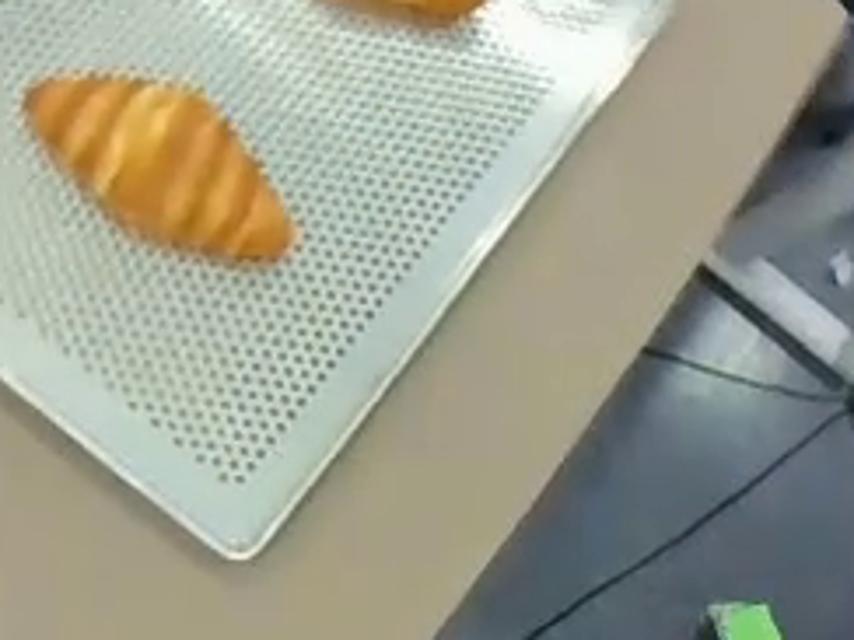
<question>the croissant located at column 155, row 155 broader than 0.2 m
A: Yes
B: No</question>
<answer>B</answer>
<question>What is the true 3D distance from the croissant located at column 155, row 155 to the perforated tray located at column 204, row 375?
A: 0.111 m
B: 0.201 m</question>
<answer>A</answer>
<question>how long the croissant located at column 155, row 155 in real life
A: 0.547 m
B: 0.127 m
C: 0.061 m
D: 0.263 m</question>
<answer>B</answer>
